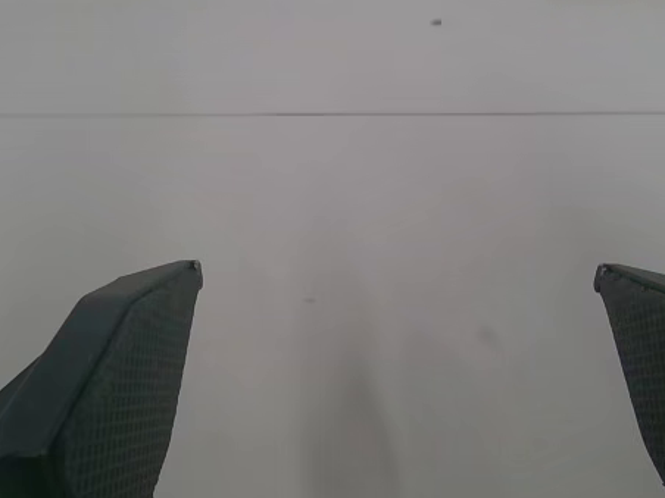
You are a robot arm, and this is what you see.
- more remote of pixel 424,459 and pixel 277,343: pixel 277,343
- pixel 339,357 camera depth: 17.2 centimeters
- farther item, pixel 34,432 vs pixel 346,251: pixel 346,251
